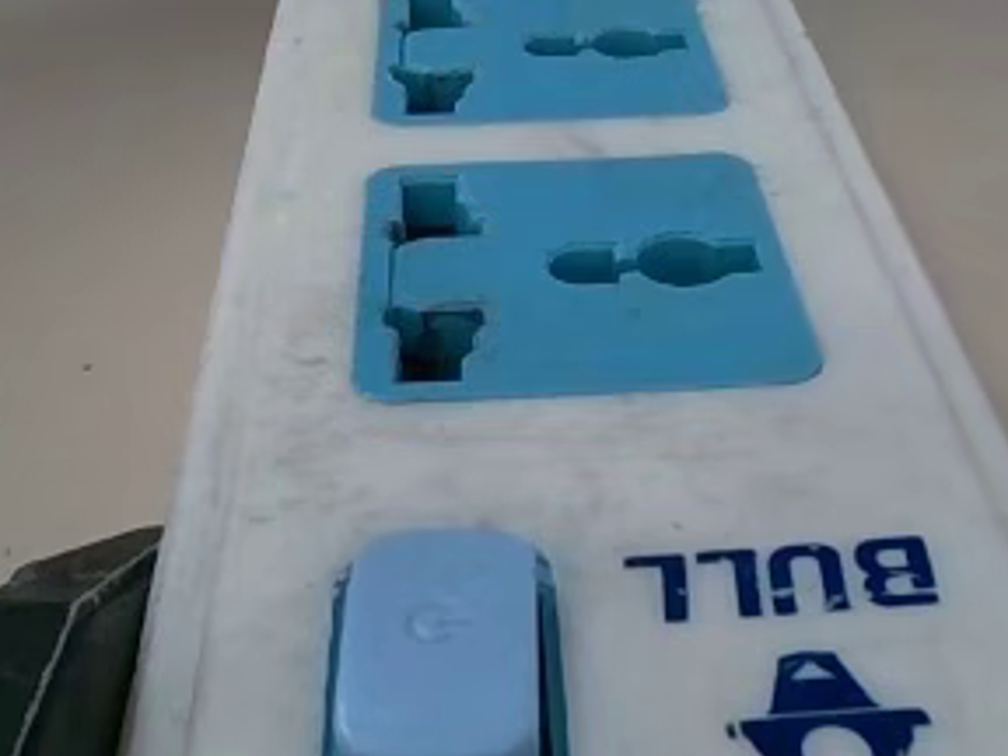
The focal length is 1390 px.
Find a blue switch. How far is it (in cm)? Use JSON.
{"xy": [435, 694], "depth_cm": 6.9}
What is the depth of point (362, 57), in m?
0.135
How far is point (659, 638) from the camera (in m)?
0.075
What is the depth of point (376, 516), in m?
0.083
